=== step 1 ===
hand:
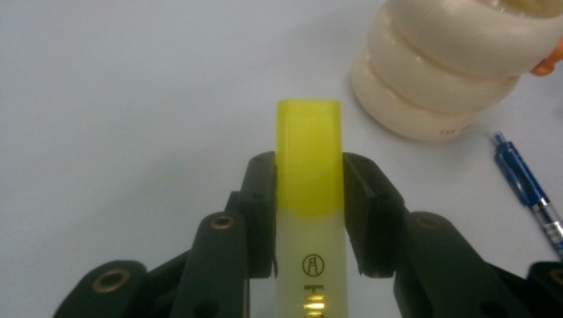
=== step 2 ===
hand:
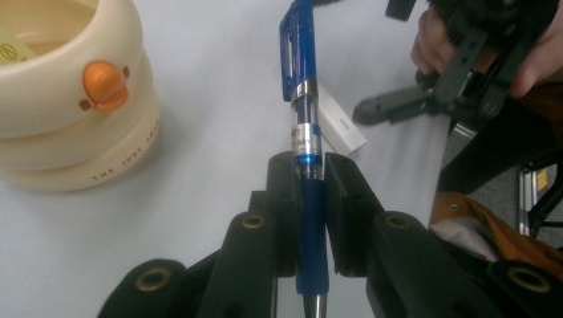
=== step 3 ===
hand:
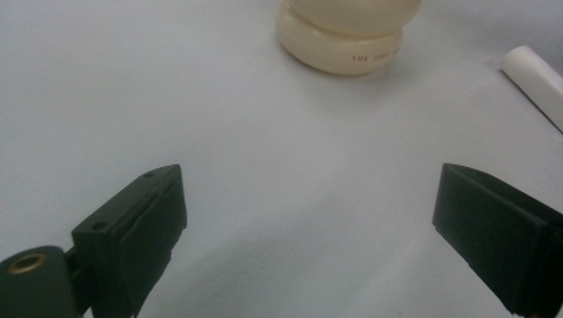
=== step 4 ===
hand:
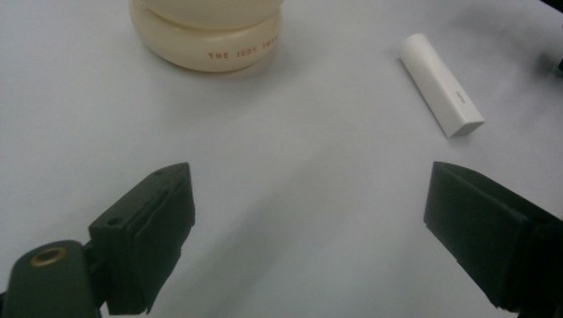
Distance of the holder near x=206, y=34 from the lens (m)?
Approximately 0.169 m.
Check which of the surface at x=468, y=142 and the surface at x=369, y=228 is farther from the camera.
The surface at x=468, y=142.
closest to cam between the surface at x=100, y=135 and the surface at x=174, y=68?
The surface at x=100, y=135.
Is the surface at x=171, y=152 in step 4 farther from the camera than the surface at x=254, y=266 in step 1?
Yep.
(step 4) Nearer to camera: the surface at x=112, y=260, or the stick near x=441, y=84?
The surface at x=112, y=260.
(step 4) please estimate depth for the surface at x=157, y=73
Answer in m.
Approximately 0.189 m.
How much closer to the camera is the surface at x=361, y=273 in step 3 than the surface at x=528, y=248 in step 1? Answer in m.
0.055 m.
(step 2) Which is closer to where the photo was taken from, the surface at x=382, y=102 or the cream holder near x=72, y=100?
The cream holder near x=72, y=100.
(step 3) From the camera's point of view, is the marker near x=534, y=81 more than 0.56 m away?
Nope.
